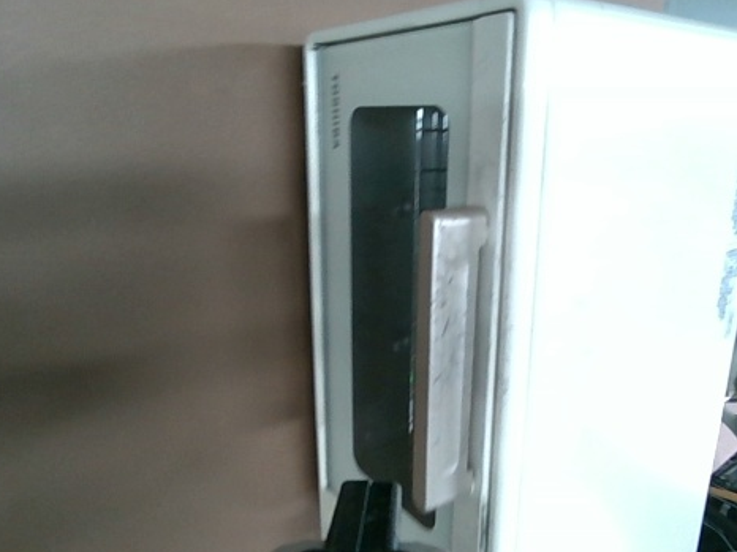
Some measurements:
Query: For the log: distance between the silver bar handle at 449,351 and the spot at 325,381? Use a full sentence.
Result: The distance of the silver bar handle at 449,351 from the spot at 325,381 is about 17.6 centimeters.
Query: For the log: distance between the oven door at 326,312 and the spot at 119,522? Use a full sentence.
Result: The distance of the oven door at 326,312 from the spot at 119,522 is about 18.5 centimeters.
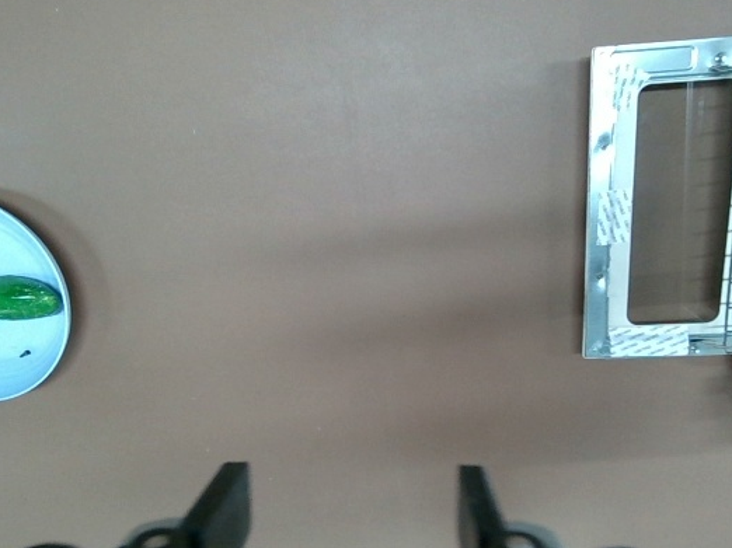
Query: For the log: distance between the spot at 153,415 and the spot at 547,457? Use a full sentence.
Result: The distance of the spot at 153,415 from the spot at 547,457 is about 44.8 centimeters.
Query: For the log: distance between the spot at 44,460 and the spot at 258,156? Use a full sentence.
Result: The distance of the spot at 44,460 from the spot at 258,156 is about 44.4 centimeters.
